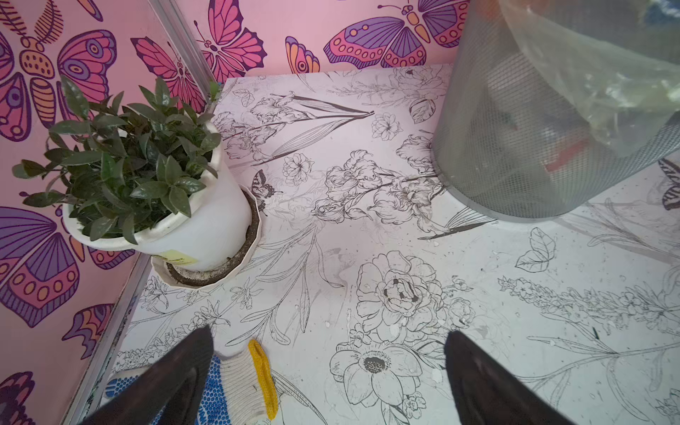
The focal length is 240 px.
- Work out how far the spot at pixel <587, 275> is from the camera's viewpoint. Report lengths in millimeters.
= 289
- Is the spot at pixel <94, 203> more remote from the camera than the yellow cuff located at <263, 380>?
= no
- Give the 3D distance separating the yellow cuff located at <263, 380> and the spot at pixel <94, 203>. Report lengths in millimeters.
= 229
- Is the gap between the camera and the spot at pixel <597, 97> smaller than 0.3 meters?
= yes
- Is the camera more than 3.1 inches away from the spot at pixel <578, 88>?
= yes
